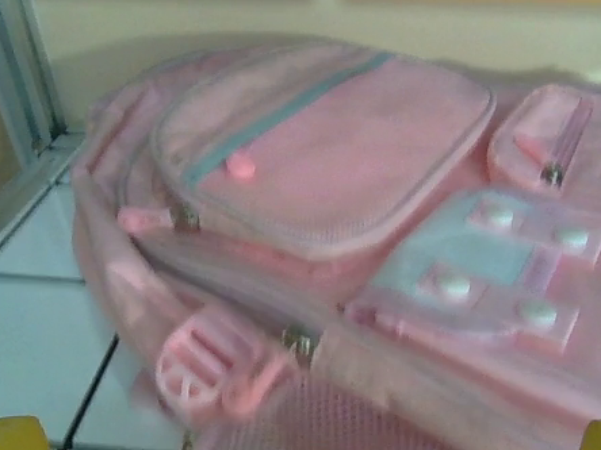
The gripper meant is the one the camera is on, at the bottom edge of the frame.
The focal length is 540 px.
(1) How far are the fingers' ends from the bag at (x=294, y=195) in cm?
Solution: Straight-line range from the fingertips to the bag at (x=294, y=195): 17.5 cm.
